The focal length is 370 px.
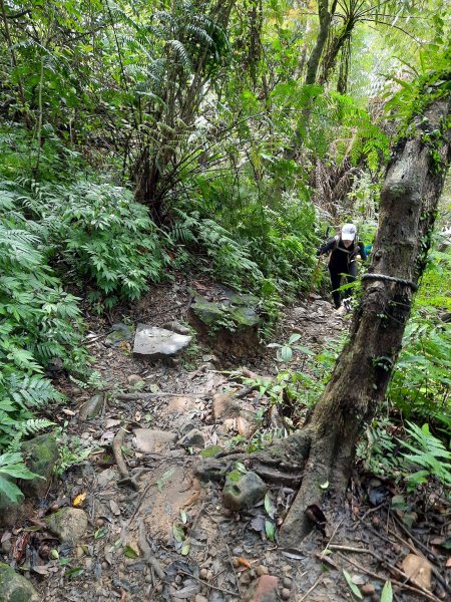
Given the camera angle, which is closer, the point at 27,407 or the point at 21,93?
the point at 27,407

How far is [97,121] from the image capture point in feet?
17.0

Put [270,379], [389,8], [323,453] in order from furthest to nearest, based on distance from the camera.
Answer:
[389,8]
[270,379]
[323,453]

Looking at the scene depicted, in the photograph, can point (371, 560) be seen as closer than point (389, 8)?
Yes

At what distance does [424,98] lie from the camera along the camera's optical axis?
6.39 feet

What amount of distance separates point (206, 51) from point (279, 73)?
2.45 m

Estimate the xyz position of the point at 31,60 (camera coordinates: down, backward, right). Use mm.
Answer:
(-2810, -4309, -2270)

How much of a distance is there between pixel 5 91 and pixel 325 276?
20.9ft

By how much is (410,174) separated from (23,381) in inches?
98.6

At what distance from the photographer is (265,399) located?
3.09m

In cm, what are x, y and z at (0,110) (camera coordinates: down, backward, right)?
(-287, -556, -340)

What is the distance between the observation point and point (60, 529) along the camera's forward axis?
2.02 metres

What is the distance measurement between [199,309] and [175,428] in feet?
5.71

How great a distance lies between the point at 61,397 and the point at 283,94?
14.8 feet

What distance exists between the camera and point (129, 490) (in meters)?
2.30

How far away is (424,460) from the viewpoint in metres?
1.48

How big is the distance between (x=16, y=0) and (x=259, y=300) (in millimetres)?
4531

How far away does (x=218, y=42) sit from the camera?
15.4ft

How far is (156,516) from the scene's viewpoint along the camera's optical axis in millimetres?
2084

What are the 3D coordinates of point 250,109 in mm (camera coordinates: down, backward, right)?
(-2574, -4961, 331)

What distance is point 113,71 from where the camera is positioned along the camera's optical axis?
501cm

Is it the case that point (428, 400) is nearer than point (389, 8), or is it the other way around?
point (428, 400)

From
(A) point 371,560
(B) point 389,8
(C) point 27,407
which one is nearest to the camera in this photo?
(A) point 371,560
